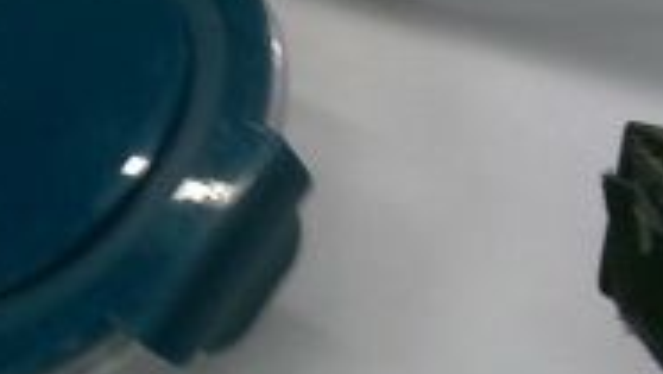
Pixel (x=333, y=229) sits 22.6 cm from the camera.
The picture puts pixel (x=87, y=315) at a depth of 14.9 cm.
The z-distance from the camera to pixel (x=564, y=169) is 21.9 cm.
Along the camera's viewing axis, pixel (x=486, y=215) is 21.8 cm out.
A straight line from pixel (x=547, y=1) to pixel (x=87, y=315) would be 17.2 cm long.
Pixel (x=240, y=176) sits 15.9 cm from the camera.
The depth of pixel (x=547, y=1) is 24.8 cm.
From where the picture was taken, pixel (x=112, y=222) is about 15.8 cm away.
